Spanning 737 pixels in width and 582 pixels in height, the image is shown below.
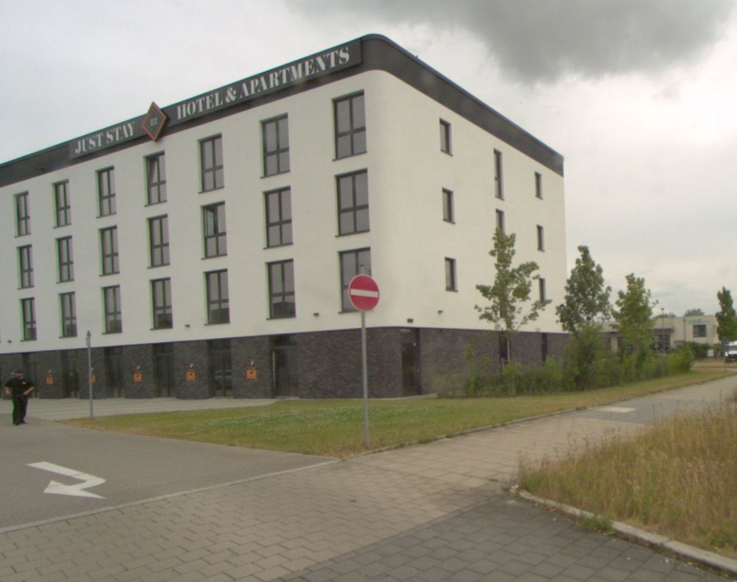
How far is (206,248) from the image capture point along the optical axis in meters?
27.9

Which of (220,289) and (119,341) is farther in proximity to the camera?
(119,341)

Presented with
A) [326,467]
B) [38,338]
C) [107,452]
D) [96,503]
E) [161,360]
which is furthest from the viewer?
[38,338]

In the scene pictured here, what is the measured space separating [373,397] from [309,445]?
36.8ft

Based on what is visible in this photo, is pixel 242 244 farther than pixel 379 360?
Yes

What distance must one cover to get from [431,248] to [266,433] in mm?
12988

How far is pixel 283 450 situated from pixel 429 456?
3097 mm

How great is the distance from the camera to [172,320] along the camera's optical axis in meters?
28.7

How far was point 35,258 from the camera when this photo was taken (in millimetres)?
36702

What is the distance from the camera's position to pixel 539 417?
11.1 metres

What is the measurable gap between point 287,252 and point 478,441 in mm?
16933

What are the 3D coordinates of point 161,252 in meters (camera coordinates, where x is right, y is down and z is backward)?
(-9.89, -1.68, -29.95)

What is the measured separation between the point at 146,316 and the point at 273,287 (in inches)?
336

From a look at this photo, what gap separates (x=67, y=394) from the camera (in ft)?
113

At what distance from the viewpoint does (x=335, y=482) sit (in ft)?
21.5

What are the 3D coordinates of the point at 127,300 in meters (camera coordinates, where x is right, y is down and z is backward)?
(-12.03, 0.78, -31.05)

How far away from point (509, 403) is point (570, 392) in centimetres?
346

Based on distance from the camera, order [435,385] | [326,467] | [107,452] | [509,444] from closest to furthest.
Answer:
1. [326,467]
2. [509,444]
3. [107,452]
4. [435,385]

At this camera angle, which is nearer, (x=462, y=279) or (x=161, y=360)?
(x=462, y=279)

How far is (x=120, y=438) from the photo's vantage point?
579 inches

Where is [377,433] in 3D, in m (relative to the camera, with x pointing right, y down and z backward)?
(0.24, 2.96, -10.65)

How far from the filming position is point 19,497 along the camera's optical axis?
763cm

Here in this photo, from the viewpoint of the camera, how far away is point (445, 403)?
16522 mm
